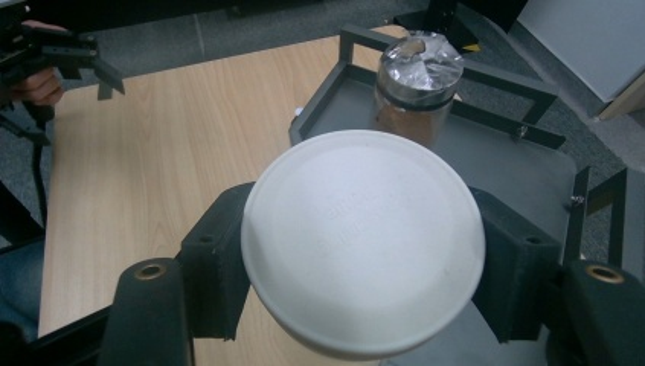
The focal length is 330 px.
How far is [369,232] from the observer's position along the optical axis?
0.282ft

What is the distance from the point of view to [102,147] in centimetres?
55.2

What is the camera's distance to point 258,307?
16.38 inches

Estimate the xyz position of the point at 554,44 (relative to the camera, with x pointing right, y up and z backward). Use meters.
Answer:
(1.163, 0.693, -1.648)

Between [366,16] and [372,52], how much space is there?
4.356ft

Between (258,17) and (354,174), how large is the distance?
1.962 m

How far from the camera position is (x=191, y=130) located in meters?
0.577

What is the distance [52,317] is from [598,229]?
1.559 meters

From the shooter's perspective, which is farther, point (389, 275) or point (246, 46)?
point (246, 46)

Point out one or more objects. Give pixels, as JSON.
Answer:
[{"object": "foil-topped jar", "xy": [417, 84]}]

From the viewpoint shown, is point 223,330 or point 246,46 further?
point 246,46

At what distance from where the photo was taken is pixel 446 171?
0.312ft

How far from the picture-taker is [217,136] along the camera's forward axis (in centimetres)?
57.1

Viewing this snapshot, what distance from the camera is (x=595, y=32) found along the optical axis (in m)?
1.460

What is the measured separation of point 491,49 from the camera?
1.778 metres

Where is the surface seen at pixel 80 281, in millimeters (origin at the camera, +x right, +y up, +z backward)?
(-319, -130, -434)

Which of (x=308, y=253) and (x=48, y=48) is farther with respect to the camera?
(x=48, y=48)

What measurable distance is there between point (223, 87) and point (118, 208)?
287mm
